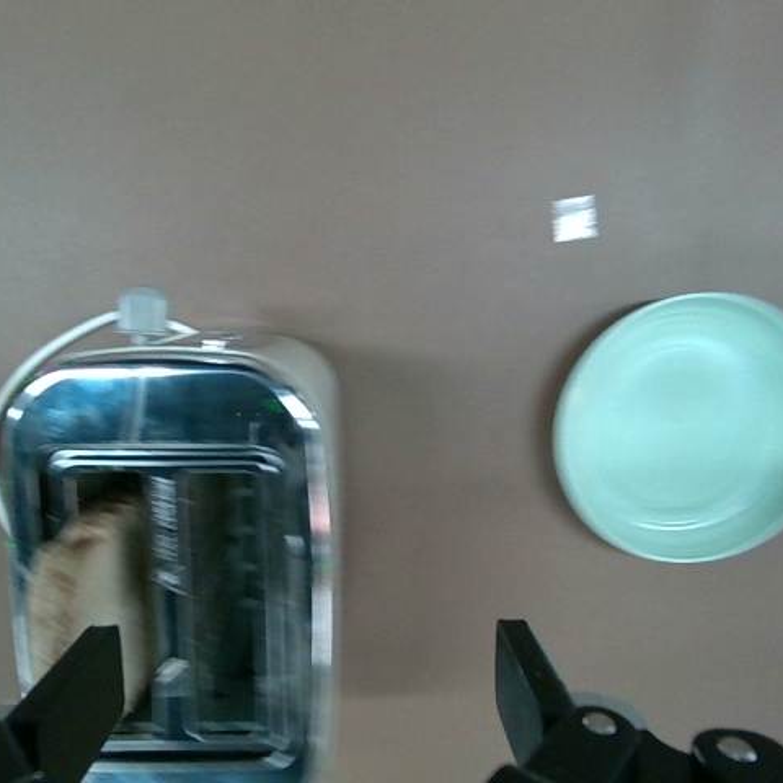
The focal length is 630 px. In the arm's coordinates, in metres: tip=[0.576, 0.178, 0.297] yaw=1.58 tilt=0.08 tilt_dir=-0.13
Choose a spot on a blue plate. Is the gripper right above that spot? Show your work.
Blue plate: at (697, 420)
Where the gripper would land: (334, 478)
Error right in the image ≈ 0.265 m
Error up in the image ≈ -0.010 m (as if seen from straight overhead; perspective puts the point's pixel above the landing spot)
Image right, in the arm's axes = (cos(yaw), sin(yaw)) = (cos(1.58), sin(1.58)) = (-0.009, 1.000)
Image up, in the arm's axes = (-sin(yaw), cos(yaw)) = (-1.000, -0.009)
Move = error right × image right + error up × image up = 0.265 × (-0.009, 1.000) + (-0.010) × (-1.000, -0.009) = (0.008, 0.265) m
Target = tip + move = (0.576, 0.178) + (0.008, 0.265) = (0.584, 0.443) m
Distance to move = √(0.008² + 0.265²) = 0.265 m
Lined up (within 0.02 m)? 0.265 ≥ 0.02, so no
